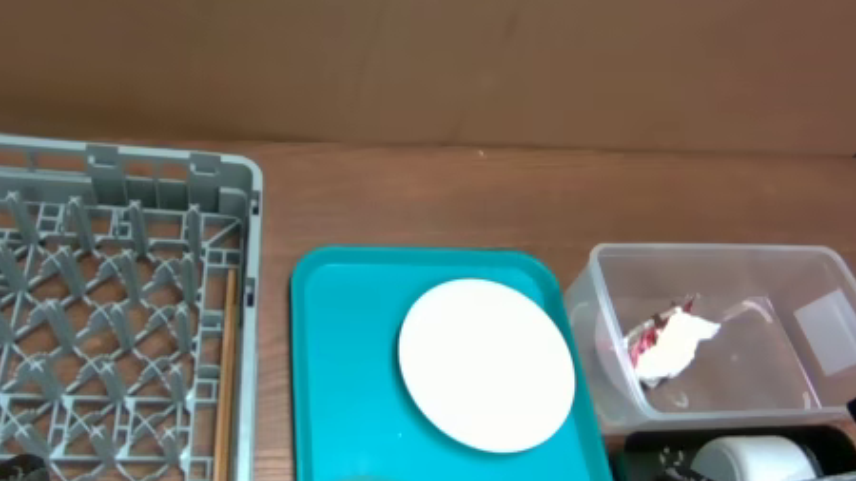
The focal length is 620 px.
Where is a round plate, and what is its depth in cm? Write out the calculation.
Location: (487, 364)
Endpoints: (486, 282), (486, 451)
Size in pixels = 451 - 282 = 169 px
Actual size ≈ 17.8 cm
Distance = focal length × actual size / size in pixels = 620 × 17.8 / 169 = 65.3 cm
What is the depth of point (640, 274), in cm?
68.1
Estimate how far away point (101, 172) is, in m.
0.591
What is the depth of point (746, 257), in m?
0.682
